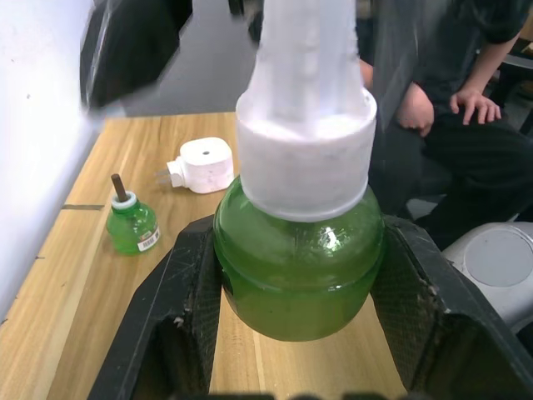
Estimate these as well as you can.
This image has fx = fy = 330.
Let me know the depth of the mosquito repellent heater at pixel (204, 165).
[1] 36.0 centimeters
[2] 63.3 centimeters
1
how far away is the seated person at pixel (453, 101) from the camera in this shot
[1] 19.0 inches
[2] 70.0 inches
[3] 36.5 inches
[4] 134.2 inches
3
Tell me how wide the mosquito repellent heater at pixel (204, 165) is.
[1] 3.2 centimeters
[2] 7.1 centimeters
2
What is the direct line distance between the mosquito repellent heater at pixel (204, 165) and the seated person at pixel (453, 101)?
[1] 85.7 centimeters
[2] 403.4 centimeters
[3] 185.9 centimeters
1
